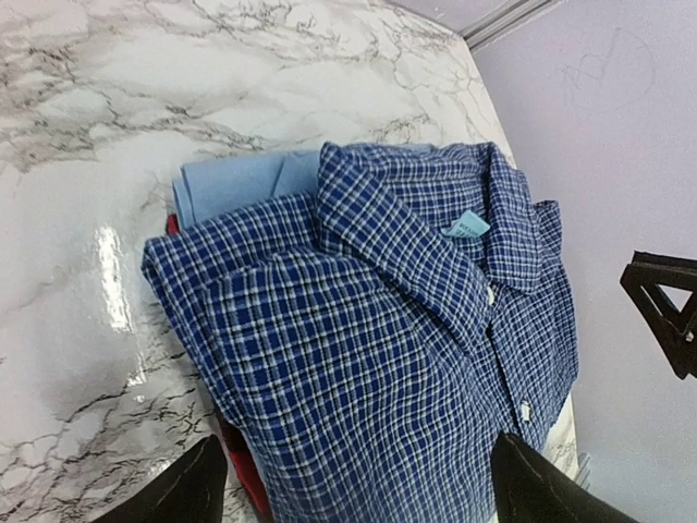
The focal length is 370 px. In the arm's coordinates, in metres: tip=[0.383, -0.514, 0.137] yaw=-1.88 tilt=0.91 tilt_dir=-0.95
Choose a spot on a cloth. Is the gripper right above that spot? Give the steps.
Cloth: at (368, 343)
Spot straight below the gripper: (321, 447)
Offset right in the image ≈ 0.022 m
Offset up in the image ≈ 0.034 m
Image right, in the arm's axes = (cos(yaw), sin(yaw)) = (cos(-1.88), sin(-1.88)) = (-0.304, -0.953)
Image up, in the arm's axes = (-sin(yaw), cos(yaw)) = (0.953, -0.304)
Move = offset right × image right + offset up × image up = 0.022 × (-0.304, -0.953) + 0.034 × (0.953, -0.304) = (0.026, -0.031) m
Goal = tip + move = (0.383, -0.514) + (0.026, -0.031) = (0.409, -0.545) m
Distance to move = √(0.026² + (-0.031)²) = 0.040 m
Lined up (within 0.02 m)? 0.040 ≥ 0.02, so no
